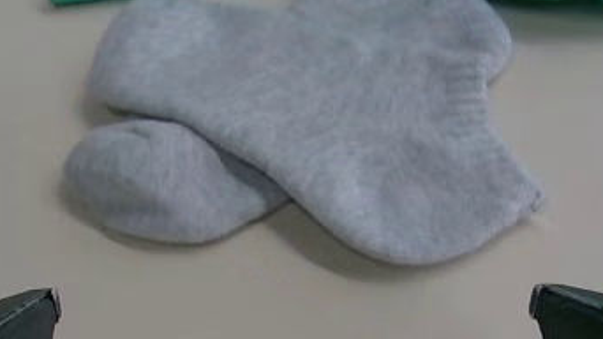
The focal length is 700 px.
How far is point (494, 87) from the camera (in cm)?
25.9
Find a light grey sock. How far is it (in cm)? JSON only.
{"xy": [156, 182], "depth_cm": 21.7}
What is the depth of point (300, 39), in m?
0.288
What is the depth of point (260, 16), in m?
0.300
